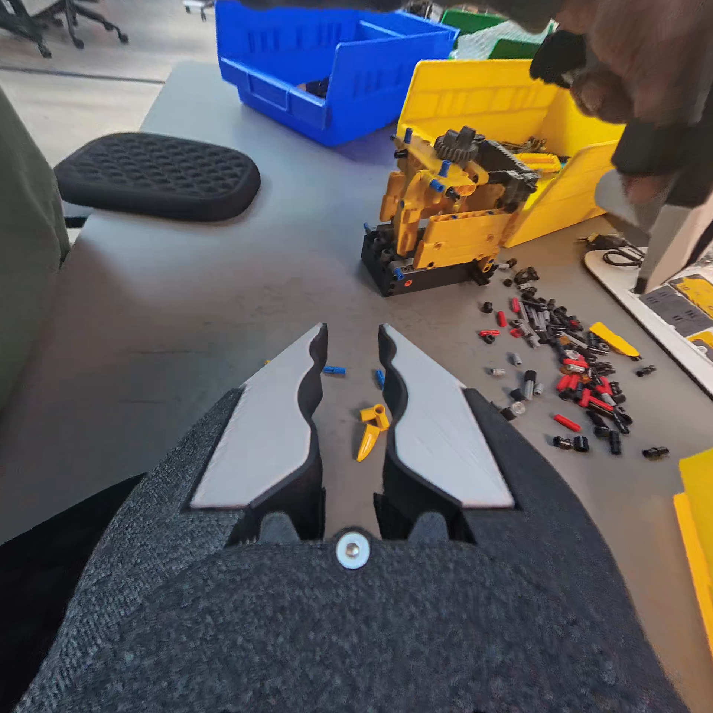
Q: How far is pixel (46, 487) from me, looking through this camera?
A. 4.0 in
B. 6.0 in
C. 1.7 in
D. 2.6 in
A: B. 6.0 in
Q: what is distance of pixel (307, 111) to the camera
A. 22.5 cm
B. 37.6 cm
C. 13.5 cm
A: B. 37.6 cm
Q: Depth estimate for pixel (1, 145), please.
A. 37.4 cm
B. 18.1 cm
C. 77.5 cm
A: B. 18.1 cm
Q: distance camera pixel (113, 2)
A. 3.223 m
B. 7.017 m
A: A. 3.223 m
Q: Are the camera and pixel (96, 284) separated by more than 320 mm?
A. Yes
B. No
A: B. No
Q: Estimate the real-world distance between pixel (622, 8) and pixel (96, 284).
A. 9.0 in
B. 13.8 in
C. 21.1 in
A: B. 13.8 in
